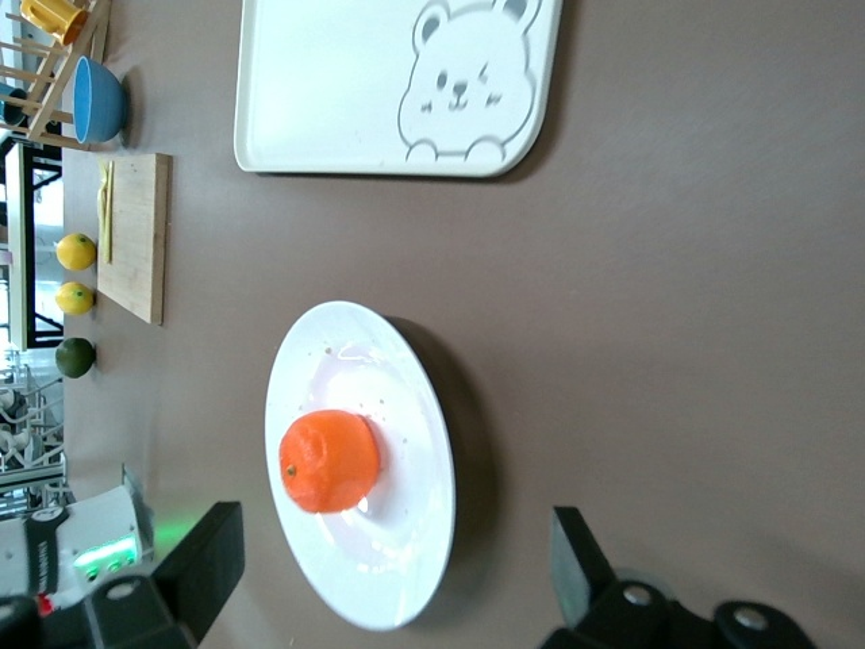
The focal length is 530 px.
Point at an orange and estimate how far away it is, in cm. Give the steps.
Location: (329, 453)
Edge pixels: (329, 410), (329, 511)
Apparent span = 511 - 410 = 101 px
Actual span ≈ 6.9 cm
Distance = focal length × actual span / apparent span = 530 × 6.9 / 101 = 36.2 cm
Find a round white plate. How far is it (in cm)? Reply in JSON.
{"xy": [373, 557], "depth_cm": 38.0}
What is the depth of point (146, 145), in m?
0.787
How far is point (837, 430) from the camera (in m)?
0.193
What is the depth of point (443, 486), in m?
0.299
